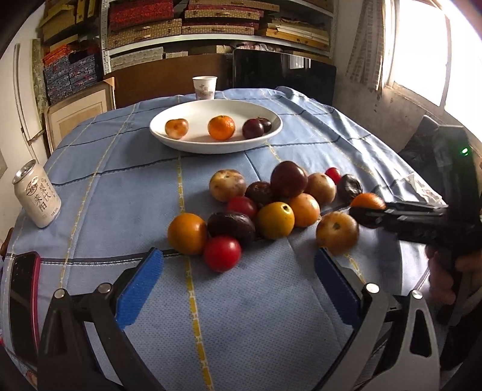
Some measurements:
- Taking the camera as the origin, where is the paper cup? Express it as x, y, z in cm along x right, y down, z forward.
= (-9.6, -32.6, 45.4)
